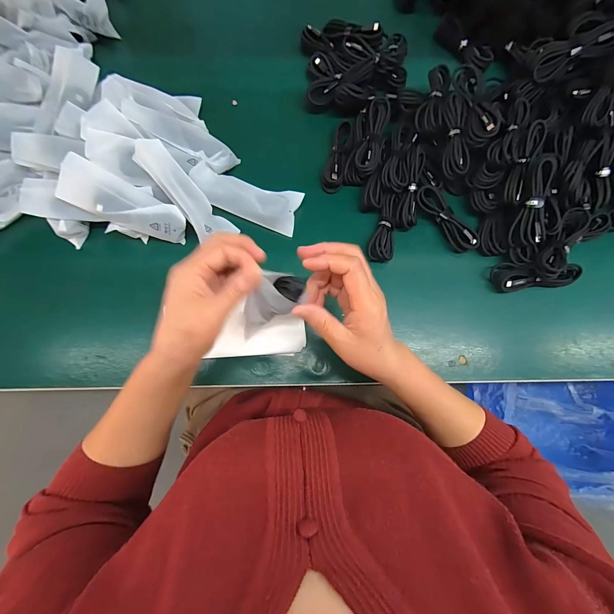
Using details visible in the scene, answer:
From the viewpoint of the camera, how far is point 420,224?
415 mm

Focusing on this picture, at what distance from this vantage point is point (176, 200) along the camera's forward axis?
0.370 meters

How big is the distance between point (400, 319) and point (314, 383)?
149 millimetres

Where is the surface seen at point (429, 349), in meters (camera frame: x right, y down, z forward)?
(0.168, 0.058, 0.395)

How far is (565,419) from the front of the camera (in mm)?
1124

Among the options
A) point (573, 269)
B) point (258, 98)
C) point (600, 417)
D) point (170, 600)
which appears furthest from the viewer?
point (600, 417)

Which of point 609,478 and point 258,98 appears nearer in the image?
point 258,98

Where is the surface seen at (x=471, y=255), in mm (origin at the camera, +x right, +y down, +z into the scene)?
(243, -77, 425)

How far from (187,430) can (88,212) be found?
0.344m

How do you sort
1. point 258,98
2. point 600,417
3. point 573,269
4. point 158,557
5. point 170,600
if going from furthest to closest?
point 600,417 → point 258,98 → point 573,269 → point 158,557 → point 170,600

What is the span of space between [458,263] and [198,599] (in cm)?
44.7

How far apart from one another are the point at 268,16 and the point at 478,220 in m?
0.532

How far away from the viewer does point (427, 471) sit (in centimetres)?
20.8

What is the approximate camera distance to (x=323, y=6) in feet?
1.726

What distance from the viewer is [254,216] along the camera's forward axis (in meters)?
0.402

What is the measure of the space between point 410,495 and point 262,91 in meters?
0.576

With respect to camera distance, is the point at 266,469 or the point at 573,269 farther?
the point at 573,269

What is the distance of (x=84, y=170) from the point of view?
0.355m

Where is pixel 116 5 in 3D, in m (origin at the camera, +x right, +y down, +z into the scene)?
(-0.321, -0.509, 0.486)

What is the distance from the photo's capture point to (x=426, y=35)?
1.685 feet

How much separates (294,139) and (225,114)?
11.2 centimetres

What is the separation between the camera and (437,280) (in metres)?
0.414

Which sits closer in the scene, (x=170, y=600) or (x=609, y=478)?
(x=170, y=600)
